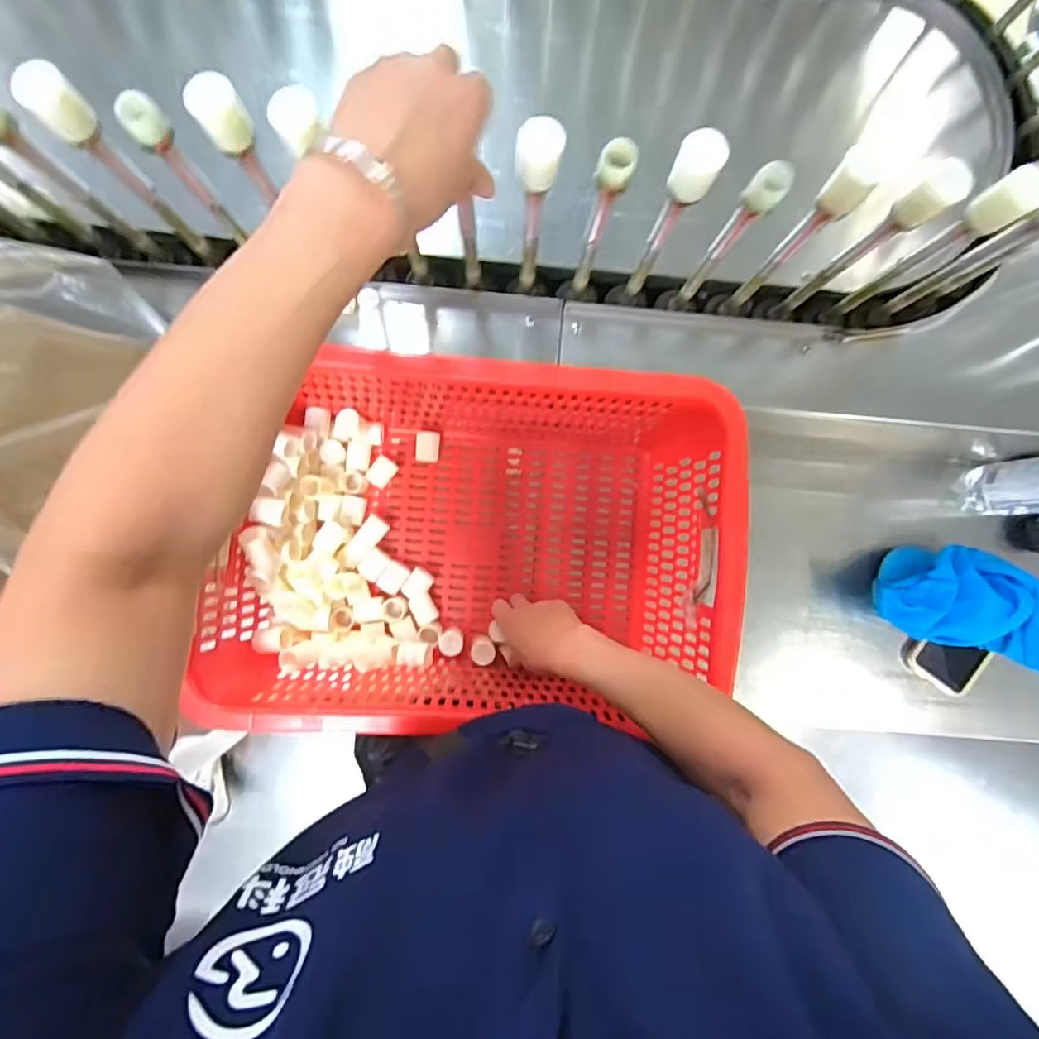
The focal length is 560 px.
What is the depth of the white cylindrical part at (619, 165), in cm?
36.5
